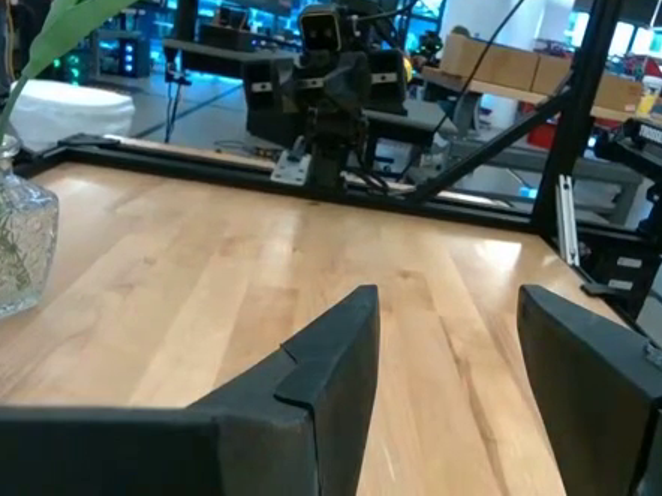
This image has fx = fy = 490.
(1) Along the approach direction, how far must the gripper still advance to reach the broad green leaf at column 83, row 17? Use a full sentence.
Solution: Along where the gripper points, the separation between its tips and the broad green leaf at column 83, row 17 is 25.0 centimeters.
(2) How far must the end effector travel sideways and vertically to aim directly at the broad green leaf at column 83, row 17? Use a full sentence.
Solution: The gripper is lined up with the broad green leaf at column 83, row 17 once it moves 22.4 centimeters to the left and 8.0 centimeters up.
